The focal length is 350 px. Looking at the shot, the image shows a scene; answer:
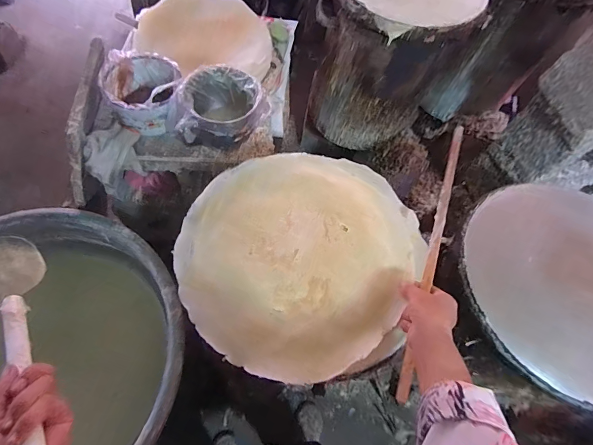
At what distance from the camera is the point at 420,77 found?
1.01 m

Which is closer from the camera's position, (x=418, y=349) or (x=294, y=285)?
(x=418, y=349)

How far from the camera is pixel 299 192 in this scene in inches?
24.06

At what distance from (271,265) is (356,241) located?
0.14 metres

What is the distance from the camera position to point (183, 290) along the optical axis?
1.670 feet

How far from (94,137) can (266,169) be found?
355 millimetres

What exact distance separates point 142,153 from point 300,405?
982 millimetres

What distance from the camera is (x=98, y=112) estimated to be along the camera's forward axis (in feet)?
2.42

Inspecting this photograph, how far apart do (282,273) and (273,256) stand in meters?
0.03

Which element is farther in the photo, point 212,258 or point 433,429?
point 212,258

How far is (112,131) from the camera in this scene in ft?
2.26

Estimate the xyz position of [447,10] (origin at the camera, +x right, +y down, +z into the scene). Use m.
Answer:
(0.357, -0.510, 0.885)

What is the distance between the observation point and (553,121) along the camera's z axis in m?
0.92

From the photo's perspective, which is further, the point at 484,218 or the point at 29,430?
the point at 484,218

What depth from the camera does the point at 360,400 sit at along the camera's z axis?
4.044 ft

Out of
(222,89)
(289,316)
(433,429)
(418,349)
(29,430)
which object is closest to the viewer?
(29,430)

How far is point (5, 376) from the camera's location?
0.982ft

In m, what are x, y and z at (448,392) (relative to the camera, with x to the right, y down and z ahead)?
(0.153, 0.174, 0.376)

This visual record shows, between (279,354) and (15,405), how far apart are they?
30.8 centimetres

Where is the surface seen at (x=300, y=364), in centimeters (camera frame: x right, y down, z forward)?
(0.4, 19.7, 49.0)

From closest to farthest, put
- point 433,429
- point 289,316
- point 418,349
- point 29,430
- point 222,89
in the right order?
point 29,430
point 433,429
point 418,349
point 289,316
point 222,89

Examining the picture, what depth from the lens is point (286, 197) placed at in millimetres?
604

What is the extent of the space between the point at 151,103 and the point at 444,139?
1187mm
